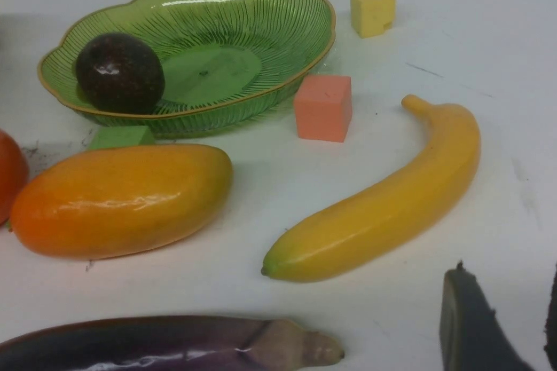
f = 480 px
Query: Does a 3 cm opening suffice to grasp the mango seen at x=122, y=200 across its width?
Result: nope
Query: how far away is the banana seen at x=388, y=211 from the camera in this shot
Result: 26.2 cm from the camera.
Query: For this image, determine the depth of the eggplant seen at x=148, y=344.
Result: About 21.0 cm from the camera.
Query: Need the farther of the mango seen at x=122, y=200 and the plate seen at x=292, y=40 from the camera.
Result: The plate is the more distant one.
